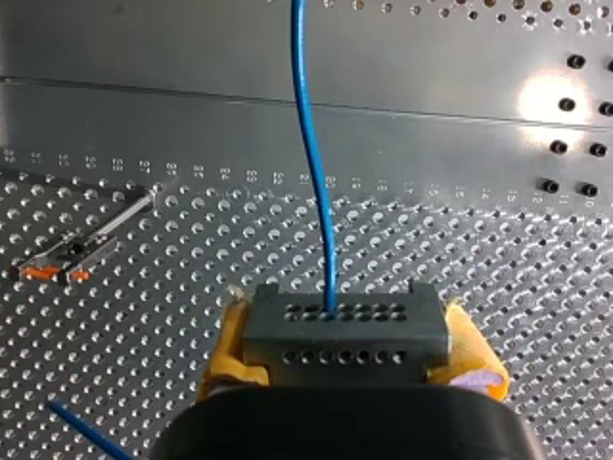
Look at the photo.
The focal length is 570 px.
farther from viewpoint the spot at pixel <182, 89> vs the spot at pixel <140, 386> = the spot at pixel <140, 386>
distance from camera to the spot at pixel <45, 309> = 481 millimetres
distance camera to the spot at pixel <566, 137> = 423 millimetres
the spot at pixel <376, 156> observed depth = 433 millimetres
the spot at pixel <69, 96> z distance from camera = 430 millimetres
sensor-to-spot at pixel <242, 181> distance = 443 millimetres
